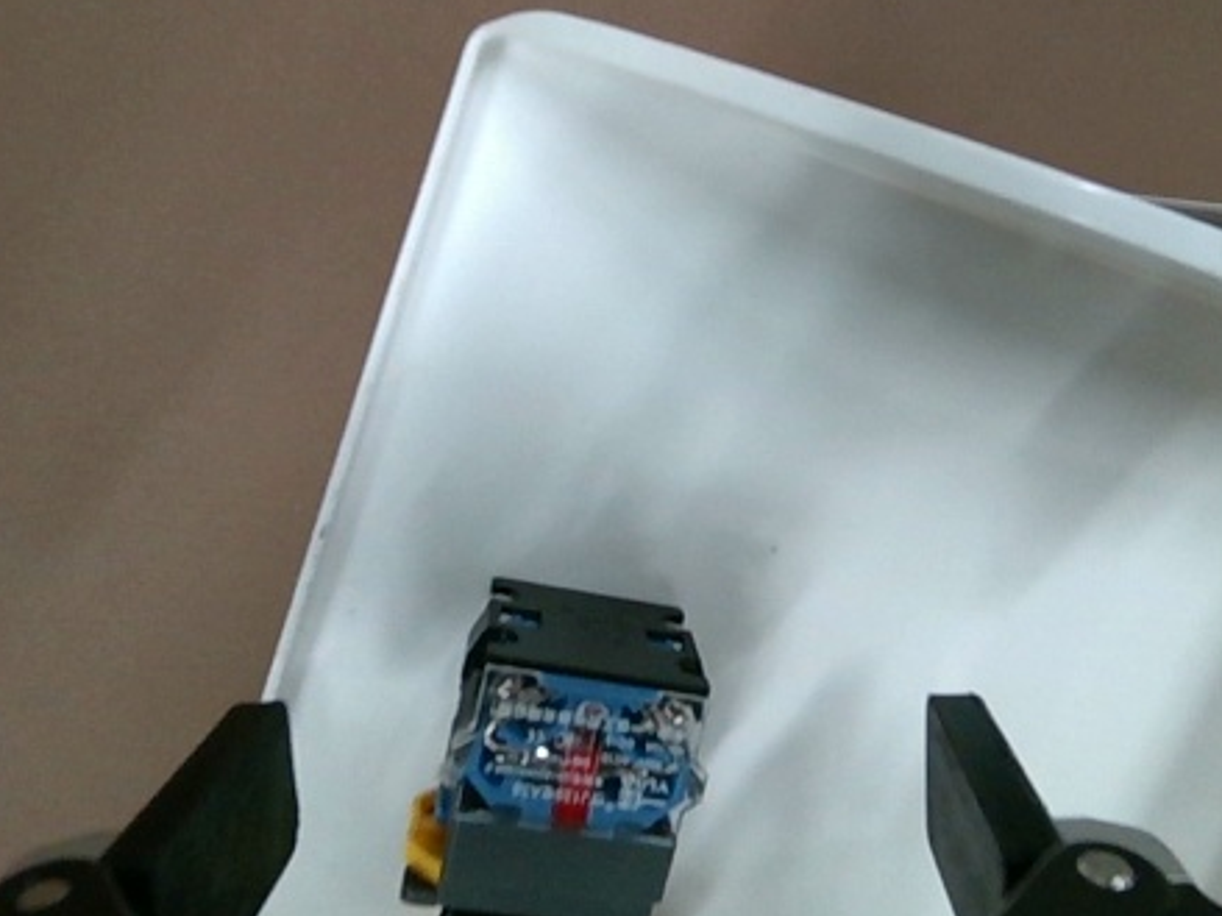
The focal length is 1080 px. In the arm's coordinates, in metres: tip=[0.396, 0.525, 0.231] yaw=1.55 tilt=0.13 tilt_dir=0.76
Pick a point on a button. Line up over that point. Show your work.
Button: at (574, 750)
Spot straight below the gripper: (609, 716)
Error right in the image ≈ -0.005 m
Error up in the image ≈ 0.004 m
Image right, in the arm's axes = (cos(yaw), sin(yaw)) = (cos(1.55), sin(1.55)) = (0.021, 1.000)
Image up, in the arm's axes = (-sin(yaw), cos(yaw)) = (-1.000, 0.021)
Move = error right * image right + error up * image up = -0.005 * (0.021, 1.000) + 0.004 * (-1.000, 0.021) = (-0.004, -0.005) m
Target = tip + move = (0.396, 0.525) + (-0.004, -0.005) = (0.392, 0.520) m
Distance to move = sqrt((-0.004)^2 + (-0.005)^2) = 0.006 m
Already lined up (within 0.02 m)? 0.006 < 0.02, so yes
